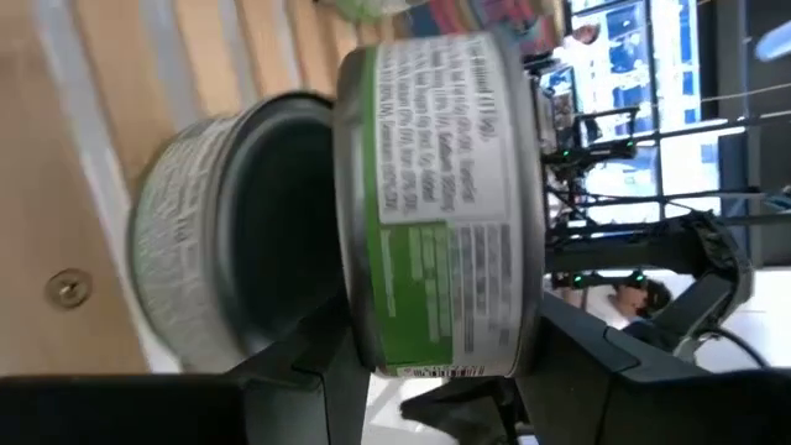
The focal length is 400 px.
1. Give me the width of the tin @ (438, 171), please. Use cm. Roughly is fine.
I'd put it at 3 centimetres.
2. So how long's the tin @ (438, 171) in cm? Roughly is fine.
I'd put the tin @ (438, 171) at 7 centimetres.
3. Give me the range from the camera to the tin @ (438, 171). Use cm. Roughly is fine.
Somewhere near 7 centimetres.
